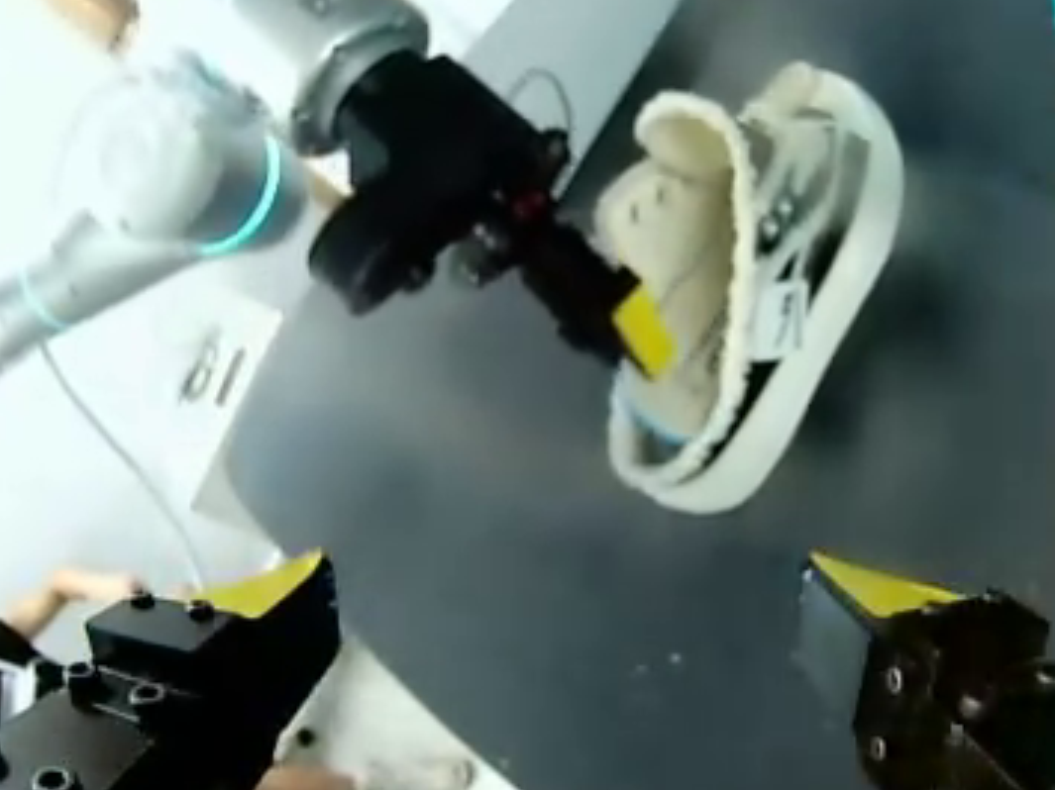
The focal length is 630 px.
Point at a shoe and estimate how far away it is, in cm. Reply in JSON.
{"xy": [753, 221], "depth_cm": 24.5}
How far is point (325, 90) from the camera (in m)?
0.26
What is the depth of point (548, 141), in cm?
26.3
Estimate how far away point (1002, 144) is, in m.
0.28
